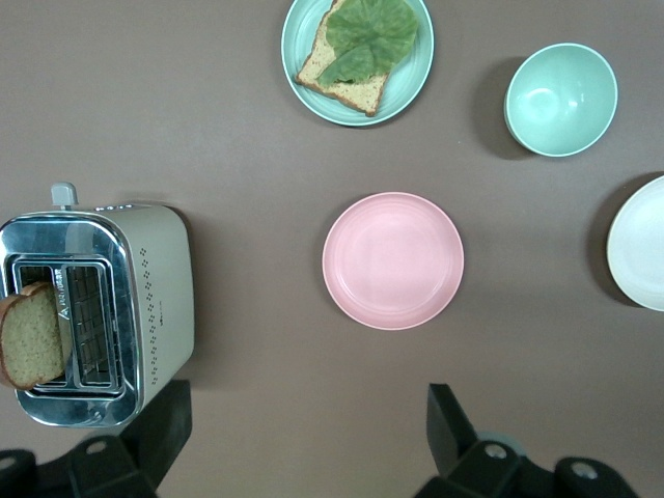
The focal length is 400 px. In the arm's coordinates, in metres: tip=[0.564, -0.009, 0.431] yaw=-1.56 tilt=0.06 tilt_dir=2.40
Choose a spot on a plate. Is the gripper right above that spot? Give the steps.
Plate: pixel (392, 253)
Where the gripper would land: (340, 257)
Gap right in the image: about 0.076 m
Gap up in the image: about 0.003 m
Image right, in the arm's axes = (cos(yaw), sin(yaw)) = (cos(-1.56), sin(-1.56)) = (0.011, -1.000)
Image up, in the arm's axes = (-sin(yaw), cos(yaw)) = (1.000, 0.011)
Move = gap right * image right + gap up * image up = 0.076 * (0.011, -1.000) + 0.003 * (1.000, 0.011) = (0.004, -0.076) m
New position = tip + move = (0.564, -0.009) + (0.004, -0.076) = (0.568, -0.085) m
Distance to move = sqrt(0.004^2 + (-0.076)^2) = 0.076 m
Lined up (within 0.02 m)? 0.076 >= 0.02, so no
